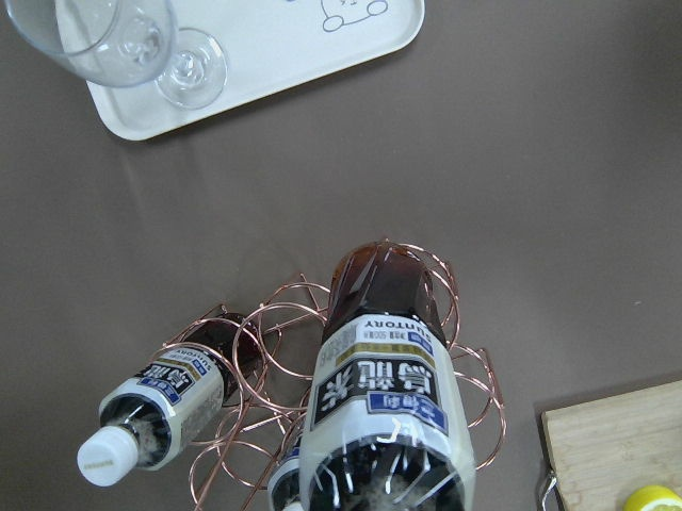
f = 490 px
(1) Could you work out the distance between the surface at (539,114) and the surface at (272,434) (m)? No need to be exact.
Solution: 0.41 meters
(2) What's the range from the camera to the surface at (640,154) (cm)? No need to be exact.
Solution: 45 centimeters
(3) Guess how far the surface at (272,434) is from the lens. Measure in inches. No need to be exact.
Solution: 20 inches
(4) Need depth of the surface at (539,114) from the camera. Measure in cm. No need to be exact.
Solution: 45 centimeters
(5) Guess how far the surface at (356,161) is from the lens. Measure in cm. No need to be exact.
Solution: 46 centimeters
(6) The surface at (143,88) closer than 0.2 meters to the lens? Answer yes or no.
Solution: No
